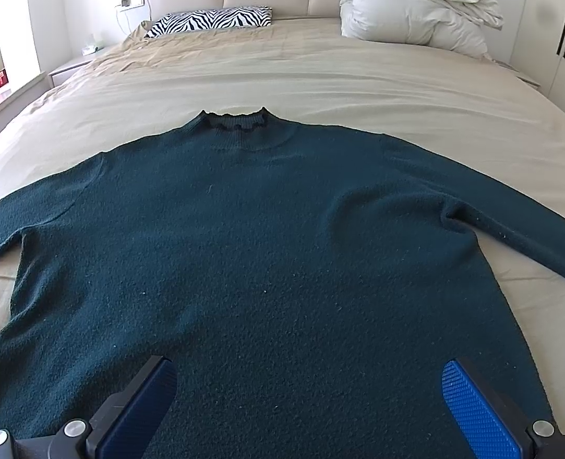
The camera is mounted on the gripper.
### What's the distance between the zebra-print pillow seen at (214, 19) and the surface at (449, 120) in millimetres?
1298 mm.

### How much distance lies between the surface at (407, 165) and the bed seen at (422, 88), point to point in millimetres?
382 mm.

### Is the surface at (259, 451) at a shallower depth than the surface at (427, 100)? Return a boolean.
True

### Judging from the image, how far is the surface at (128, 63) from the surface at (296, 221) in millimetres?
972 mm.

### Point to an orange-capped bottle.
Not in the image.

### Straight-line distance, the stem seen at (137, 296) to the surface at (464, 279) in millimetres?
Not in the image.

### distance camera the folded white duvet
In millimetres, please.
918 mm.

